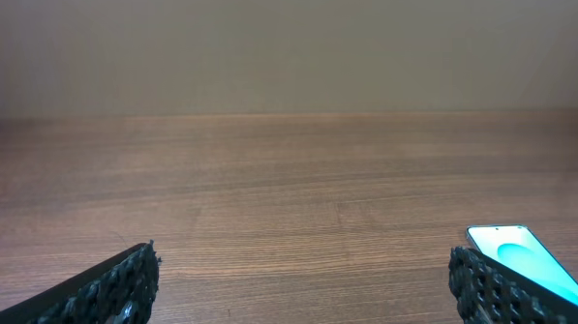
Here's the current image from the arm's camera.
Distance between end-effector fingertips and the phone at column 508, row 243 in centimeters? Roughly is fine. Reply in plain English. Distance from the fingertips to the phone at column 508, row 243: 31 cm.
